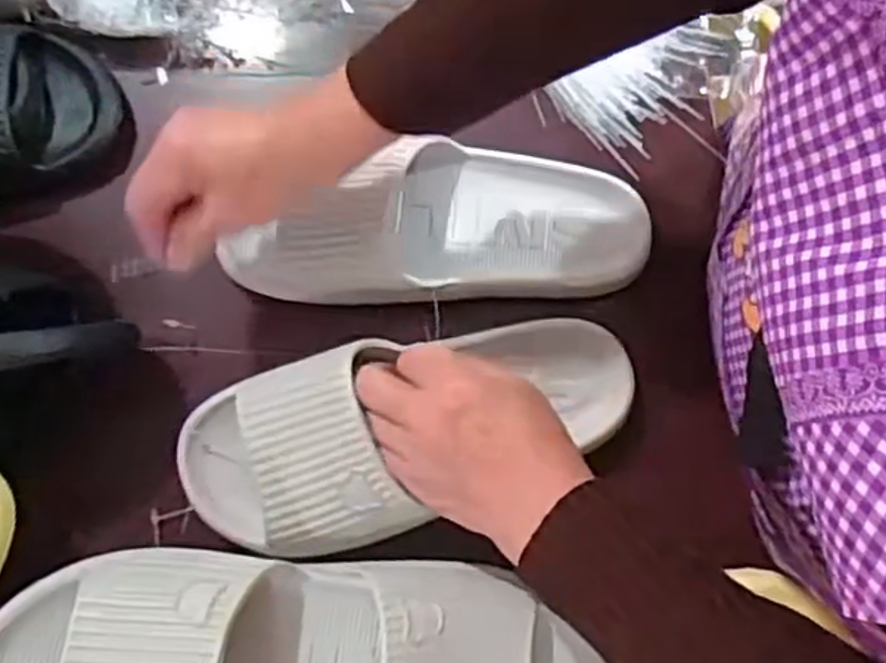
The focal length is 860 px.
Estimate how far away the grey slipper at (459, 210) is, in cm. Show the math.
Opposite edges: (218, 243), (652, 230)
Actual span across the line of sight ≈ 25.8 cm
Span in the image = √((652 - 218)² + (243 - 230)²) = 434 px
Depth = focal length × actual span / span in the image = 860 × 25.8 / 434 = 51.1 cm
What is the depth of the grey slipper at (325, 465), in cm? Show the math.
Opposite edges: (187, 501), (627, 355)
Actual span across the line of sight ≈ 25.8 cm
Span in the image = √((627 - 187)² + (501 - 355)²) = 464 px
Depth = focal length × actual span / span in the image = 860 × 25.8 / 464 = 47.8 cm
